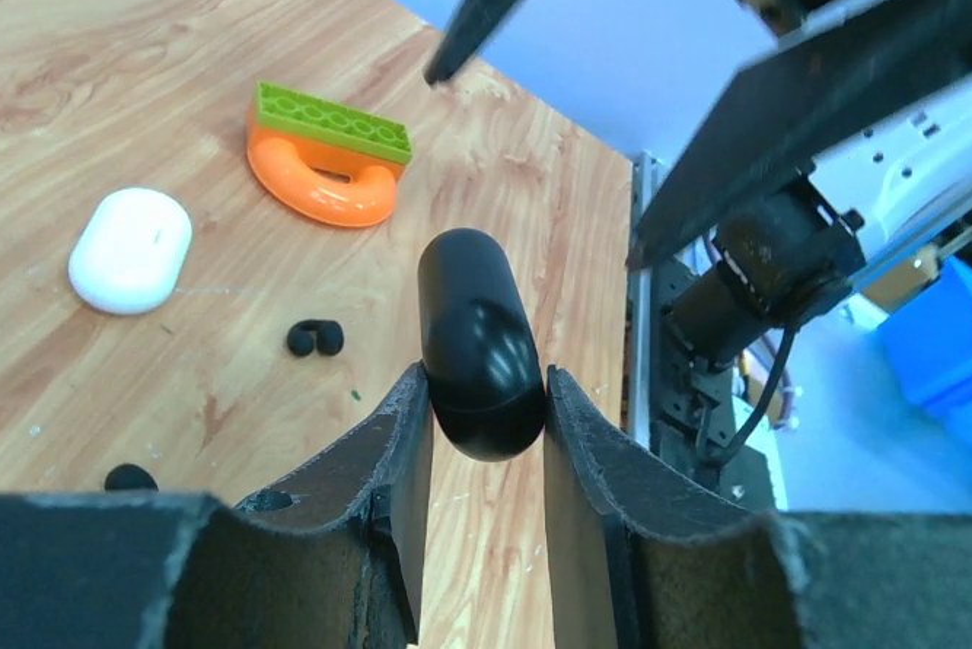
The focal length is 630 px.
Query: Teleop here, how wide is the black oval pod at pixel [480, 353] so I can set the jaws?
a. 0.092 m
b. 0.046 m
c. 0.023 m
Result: c.
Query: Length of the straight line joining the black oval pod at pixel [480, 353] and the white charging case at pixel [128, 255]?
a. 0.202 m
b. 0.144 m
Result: a.
